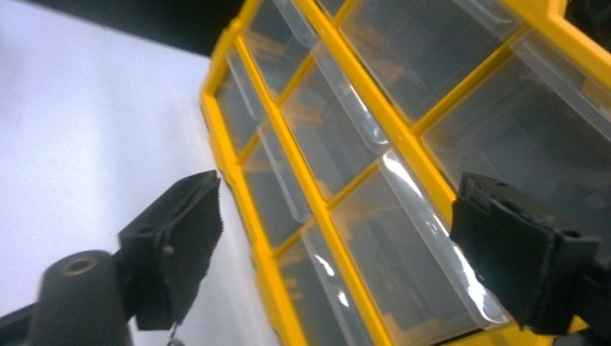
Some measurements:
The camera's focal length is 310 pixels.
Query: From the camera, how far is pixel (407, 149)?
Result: ~208 millimeters
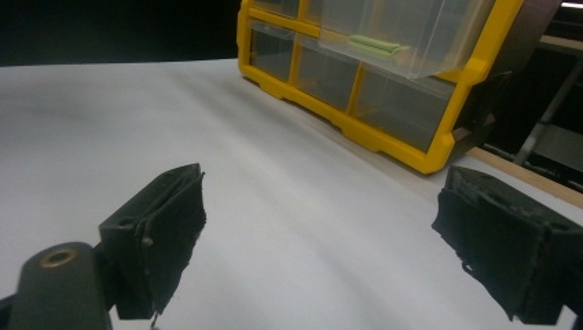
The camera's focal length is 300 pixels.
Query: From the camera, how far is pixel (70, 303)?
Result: ~50 millimeters
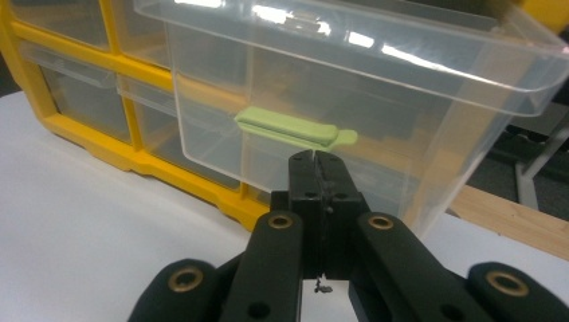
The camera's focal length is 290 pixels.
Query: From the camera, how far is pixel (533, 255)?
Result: ~277 millimeters
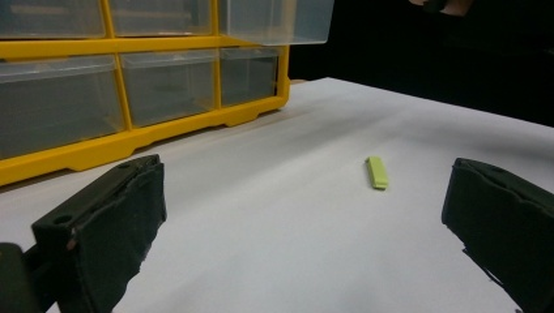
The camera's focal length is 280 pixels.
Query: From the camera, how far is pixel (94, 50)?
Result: ~258 millimeters
